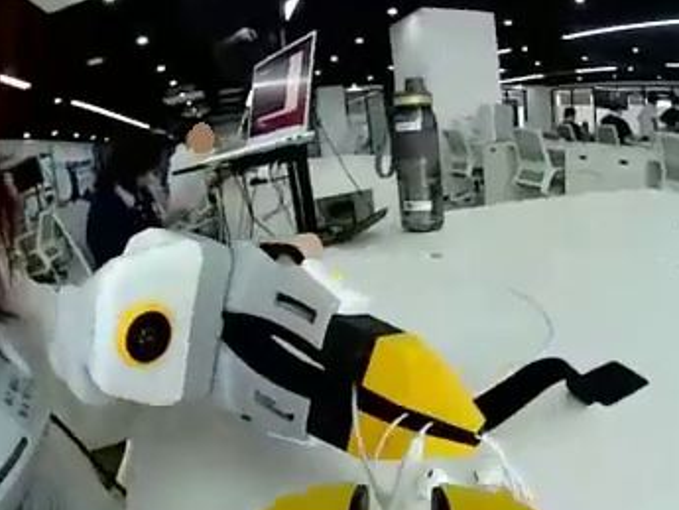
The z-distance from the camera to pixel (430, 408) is 0.5 feet.
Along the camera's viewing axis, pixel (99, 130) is 17.2 feet out.
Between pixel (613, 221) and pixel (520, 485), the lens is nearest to pixel (520, 485).
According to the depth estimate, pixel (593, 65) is 15.2 feet from the camera.
